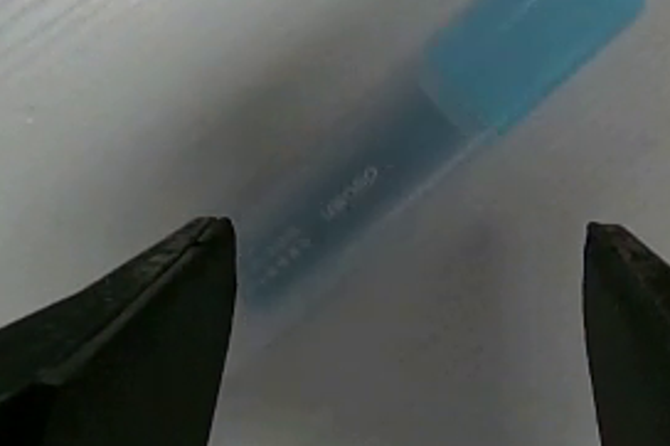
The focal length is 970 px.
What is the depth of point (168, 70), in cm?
19.4
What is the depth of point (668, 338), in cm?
9.6
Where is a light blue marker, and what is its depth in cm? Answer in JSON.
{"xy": [543, 20], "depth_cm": 18.6}
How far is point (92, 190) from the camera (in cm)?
19.6
